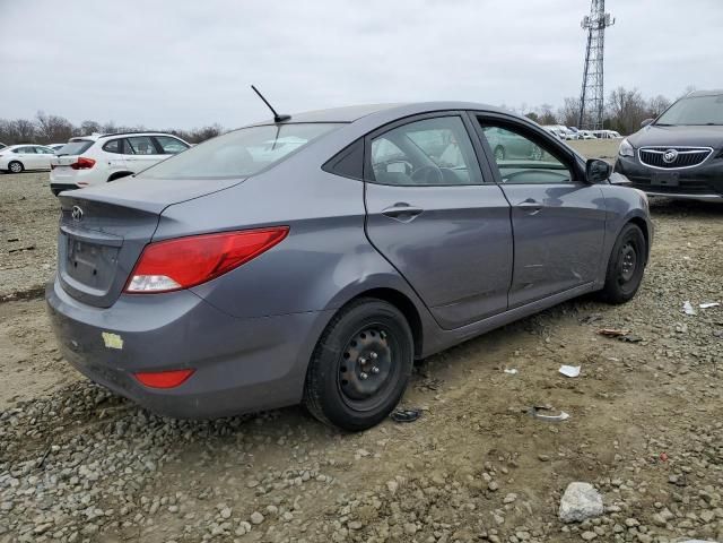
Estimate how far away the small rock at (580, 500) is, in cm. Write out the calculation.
Endpoints: (558, 508), (604, 508)
True size ≈ 17.8 cm
Size in pixels = 604 − 558 = 46 px
Focal length ≈ 560 px
Distance = focal length × true size ÷ size in pixels = 560 × 17.8 ÷ 46 = 216.7 cm
